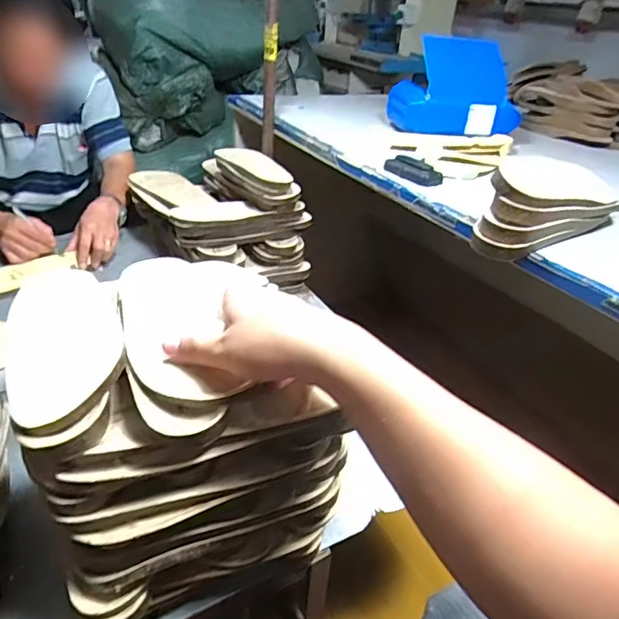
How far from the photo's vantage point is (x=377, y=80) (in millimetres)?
2172

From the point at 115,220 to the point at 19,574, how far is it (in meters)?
0.830

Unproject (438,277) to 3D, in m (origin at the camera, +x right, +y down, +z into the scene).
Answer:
(0.437, -0.108, 1.687)

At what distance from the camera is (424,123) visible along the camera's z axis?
42.97 inches

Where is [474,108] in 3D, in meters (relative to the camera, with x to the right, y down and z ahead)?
(0.356, -0.433, 1.074)

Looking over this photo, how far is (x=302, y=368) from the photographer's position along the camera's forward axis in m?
0.354

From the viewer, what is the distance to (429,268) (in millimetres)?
1693

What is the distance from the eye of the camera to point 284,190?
1.044m

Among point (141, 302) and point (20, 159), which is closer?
point (141, 302)

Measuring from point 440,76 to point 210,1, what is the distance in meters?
1.049

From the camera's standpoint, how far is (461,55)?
3.520 feet

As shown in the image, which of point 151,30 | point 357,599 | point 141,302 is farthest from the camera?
point 151,30

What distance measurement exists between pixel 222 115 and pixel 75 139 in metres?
0.765

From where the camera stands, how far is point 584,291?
1.907 ft

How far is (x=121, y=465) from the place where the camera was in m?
0.406

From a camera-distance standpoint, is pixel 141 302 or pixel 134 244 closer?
pixel 141 302

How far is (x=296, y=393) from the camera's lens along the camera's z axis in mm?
440

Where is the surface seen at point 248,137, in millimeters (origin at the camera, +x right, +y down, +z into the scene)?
(-171, -483, 1399)

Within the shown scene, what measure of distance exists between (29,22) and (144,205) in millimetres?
462

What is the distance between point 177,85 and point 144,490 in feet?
5.467

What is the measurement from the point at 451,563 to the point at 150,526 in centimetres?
24.7

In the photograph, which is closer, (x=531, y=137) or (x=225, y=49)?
(x=531, y=137)

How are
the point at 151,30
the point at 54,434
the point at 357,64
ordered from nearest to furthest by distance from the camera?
the point at 54,434
the point at 151,30
the point at 357,64
